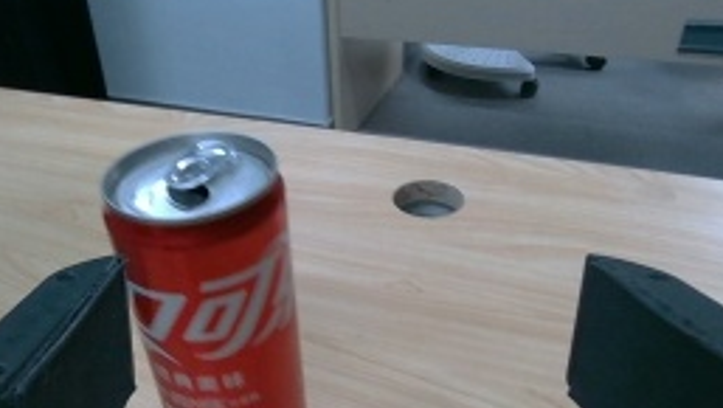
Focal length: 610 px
Verify: the can at <215, 322> has smaller depth from the camera than pixel <721, 285>. Return JSON. Answer: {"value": true}
Tell me how far into the scene pixel <533, 74> sits, measured from the camera. In cm, please. Return JSON. Answer: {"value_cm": 199.9}
Find the depth of pixel <412, 294>. In cm, please. Return JSON. Answer: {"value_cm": 36.4}
Pixel <474, 370> — depth (cm)? Return JSON. Answer: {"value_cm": 31.3}
How far is pixel <412, 294> located from the can at <215, 322> (cm)? Return JSON. Answer: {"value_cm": 19.6}
Quick one: depth of pixel <552, 32> (cm)? Return JSON. Answer: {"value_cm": 144.0}
Depth order question: does pixel <417, 344> come after pixel <319, 40> going away from the camera? Return JSON. Answer: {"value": false}
If you stretched a string from pixel <319, 40> straight to pixel <721, 285>, how long would it be (cm)? Return JSON. Answer: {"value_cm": 139.3}
